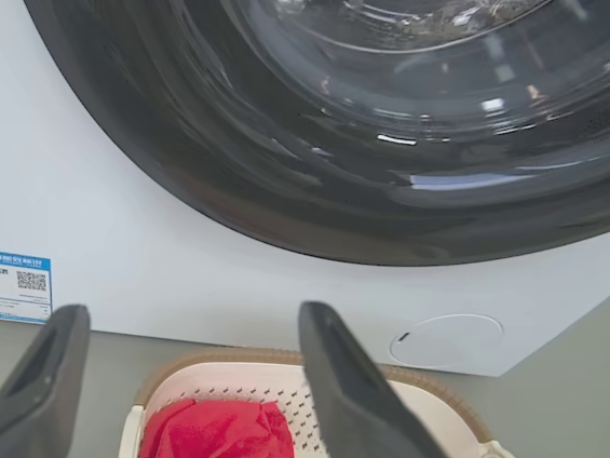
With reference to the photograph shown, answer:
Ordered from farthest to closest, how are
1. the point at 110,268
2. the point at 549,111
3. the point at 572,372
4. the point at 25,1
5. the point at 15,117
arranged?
1. the point at 572,372
2. the point at 110,268
3. the point at 549,111
4. the point at 15,117
5. the point at 25,1

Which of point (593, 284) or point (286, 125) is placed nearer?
point (286, 125)

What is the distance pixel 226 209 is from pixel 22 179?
157mm

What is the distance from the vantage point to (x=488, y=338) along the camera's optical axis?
59.2cm

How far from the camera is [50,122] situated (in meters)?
0.333

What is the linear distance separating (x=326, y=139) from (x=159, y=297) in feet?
0.772

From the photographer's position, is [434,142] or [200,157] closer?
[200,157]

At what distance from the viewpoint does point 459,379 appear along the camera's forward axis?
686mm

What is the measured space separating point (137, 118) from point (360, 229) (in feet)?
0.602

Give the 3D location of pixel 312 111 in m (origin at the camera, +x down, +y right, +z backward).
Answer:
(-0.077, 0.003, -0.356)

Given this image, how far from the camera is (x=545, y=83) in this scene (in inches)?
15.30

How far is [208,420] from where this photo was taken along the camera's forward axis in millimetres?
430

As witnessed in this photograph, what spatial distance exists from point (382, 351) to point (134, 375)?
26.8 centimetres

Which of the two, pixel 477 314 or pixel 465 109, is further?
pixel 477 314

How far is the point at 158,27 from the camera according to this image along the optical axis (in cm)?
28.3

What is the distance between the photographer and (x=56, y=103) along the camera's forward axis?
32.2 centimetres

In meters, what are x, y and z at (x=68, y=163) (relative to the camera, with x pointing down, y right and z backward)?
(-0.048, -0.171, -0.360)

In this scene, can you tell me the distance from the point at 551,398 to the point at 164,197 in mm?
574

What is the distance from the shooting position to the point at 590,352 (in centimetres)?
79.2

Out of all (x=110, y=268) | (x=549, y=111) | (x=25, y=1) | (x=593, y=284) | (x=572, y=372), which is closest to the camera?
(x=25, y=1)

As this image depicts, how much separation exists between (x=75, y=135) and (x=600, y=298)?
49.5 centimetres

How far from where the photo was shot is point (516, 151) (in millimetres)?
395

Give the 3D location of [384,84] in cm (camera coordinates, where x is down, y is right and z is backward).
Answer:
(-9.7, 5.2, -37.5)
